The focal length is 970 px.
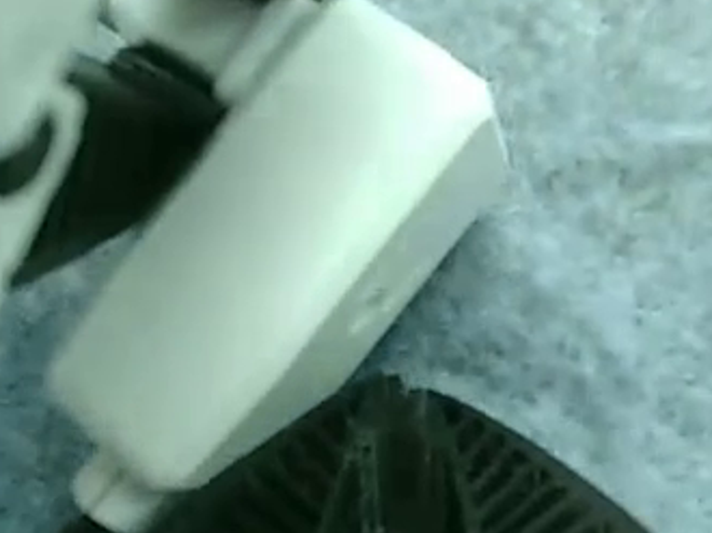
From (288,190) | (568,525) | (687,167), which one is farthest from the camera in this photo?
(687,167)

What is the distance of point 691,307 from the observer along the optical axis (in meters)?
0.149

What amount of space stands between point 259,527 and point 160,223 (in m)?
0.044

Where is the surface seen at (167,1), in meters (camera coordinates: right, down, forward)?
(-0.025, -0.035, 0.132)

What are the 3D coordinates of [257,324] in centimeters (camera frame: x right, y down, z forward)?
(-1.2, 0.7, 12.3)

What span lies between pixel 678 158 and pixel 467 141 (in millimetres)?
49

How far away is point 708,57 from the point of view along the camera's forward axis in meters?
0.152

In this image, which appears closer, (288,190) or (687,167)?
(288,190)

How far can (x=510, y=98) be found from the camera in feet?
0.521

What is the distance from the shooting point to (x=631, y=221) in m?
0.152

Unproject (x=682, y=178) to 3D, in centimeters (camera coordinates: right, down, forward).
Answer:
(5.2, -1.4, 15.1)

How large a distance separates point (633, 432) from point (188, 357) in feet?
0.228

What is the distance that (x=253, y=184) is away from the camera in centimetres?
12.4

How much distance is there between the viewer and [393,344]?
0.158 metres

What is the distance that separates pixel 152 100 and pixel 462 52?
59mm

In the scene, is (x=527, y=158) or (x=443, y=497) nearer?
(x=443, y=497)

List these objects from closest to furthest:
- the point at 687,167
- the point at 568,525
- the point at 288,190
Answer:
the point at 568,525, the point at 288,190, the point at 687,167

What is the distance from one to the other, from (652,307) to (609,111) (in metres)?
0.033

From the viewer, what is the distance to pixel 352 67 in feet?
0.401

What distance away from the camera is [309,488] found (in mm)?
108

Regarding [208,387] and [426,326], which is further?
[426,326]

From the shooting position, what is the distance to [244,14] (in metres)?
0.129

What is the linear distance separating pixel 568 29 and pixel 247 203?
67 millimetres
